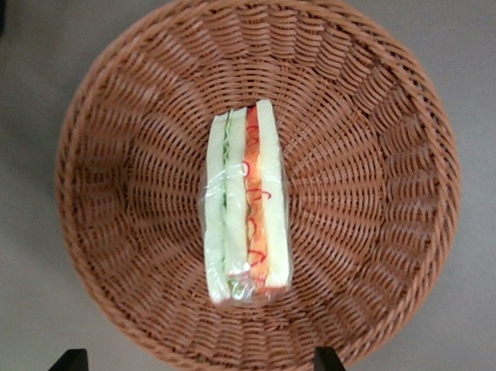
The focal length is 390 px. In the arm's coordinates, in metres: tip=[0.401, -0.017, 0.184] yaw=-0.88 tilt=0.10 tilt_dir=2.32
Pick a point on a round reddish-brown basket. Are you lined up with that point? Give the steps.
Round reddish-brown basket: at (130, 181)
Where the gripper would land: (238, 302)
Error right in the image: about -0.105 m
Error up in the image: about 0.062 m
Image right, in the arm's axes = (cos(yaw), sin(yaw)) = (cos(-0.88), sin(-0.88)) = (0.637, -0.771)
Image up, in the arm's axes = (-sin(yaw), cos(yaw)) = (0.771, 0.637)
Move = error right * image right + error up * image up = -0.105 * (0.637, -0.771) + 0.062 * (0.771, 0.637) = (-0.019, 0.120) m
Target = tip + move = (0.401, -0.017) + (-0.019, 0.120) = (0.382, 0.103) m
Distance to move = sqrt((-0.019)^2 + 0.120^2) = 0.121 m
Lined up (within 0.02 m)? 0.121 >= 0.02, so no
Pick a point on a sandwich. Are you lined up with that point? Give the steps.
Sandwich: at (247, 205)
Where the gripper would land: (238, 302)
Error right in the image: about 0.002 m
Error up in the image: about 0.050 m
Image right, in the arm's axes = (cos(yaw), sin(yaw)) = (cos(-0.88), sin(-0.88)) = (0.637, -0.771)
Image up, in the arm's axes = (-sin(yaw), cos(yaw)) = (0.771, 0.637)
Move = error right * image right + error up * image up = 0.002 * (0.637, -0.771) + 0.050 * (0.771, 0.637) = (0.040, 0.030) m
Target = tip + move = (0.401, -0.017) + (0.040, 0.030) = (0.441, 0.013) m
Distance to move = sqrt(0.040^2 + 0.030^2) = 0.050 m
Lined up (within 0.02 m)? 0.050 >= 0.02, so no
